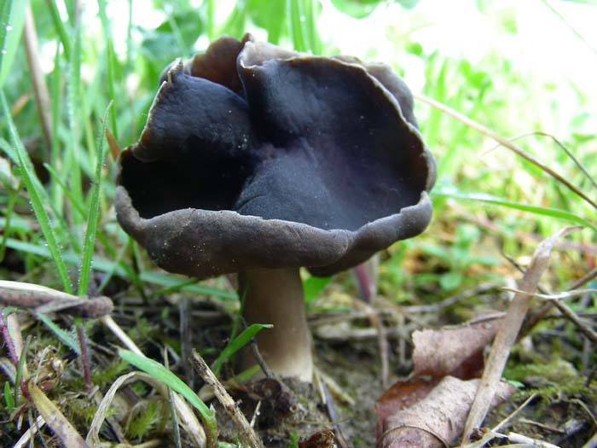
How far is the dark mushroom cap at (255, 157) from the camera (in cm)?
10.5
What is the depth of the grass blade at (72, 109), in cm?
16.5
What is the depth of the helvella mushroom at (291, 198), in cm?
10.6
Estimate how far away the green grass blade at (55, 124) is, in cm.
16.5
